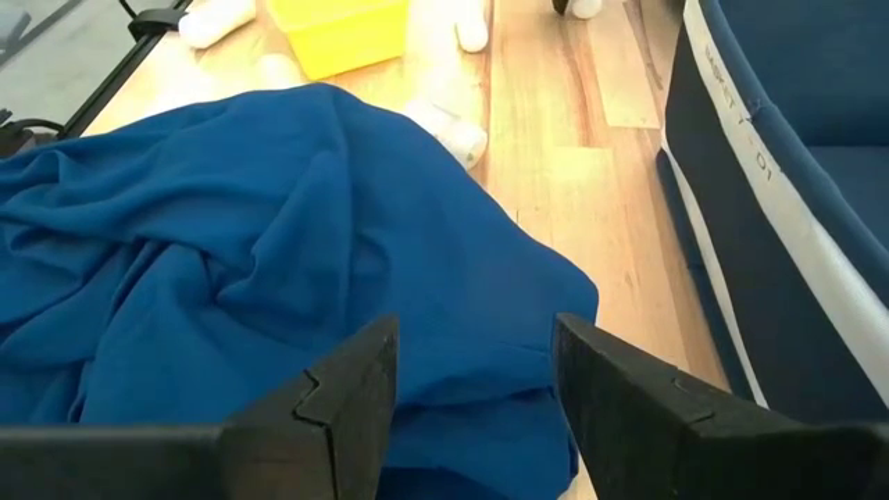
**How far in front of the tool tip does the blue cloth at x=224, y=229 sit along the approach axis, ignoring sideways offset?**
About 0.083m.

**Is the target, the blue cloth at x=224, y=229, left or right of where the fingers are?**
Left.

